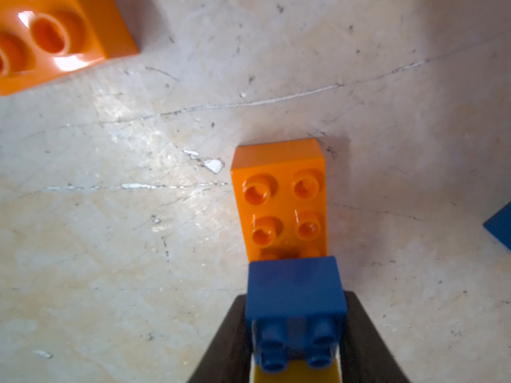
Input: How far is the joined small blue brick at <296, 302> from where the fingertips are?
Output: Something like 19 mm.
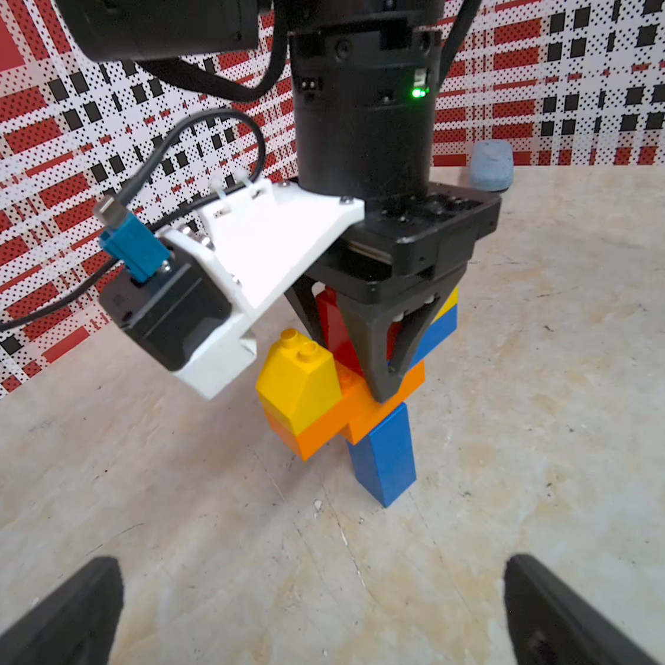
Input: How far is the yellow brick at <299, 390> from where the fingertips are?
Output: Something like 94 mm.
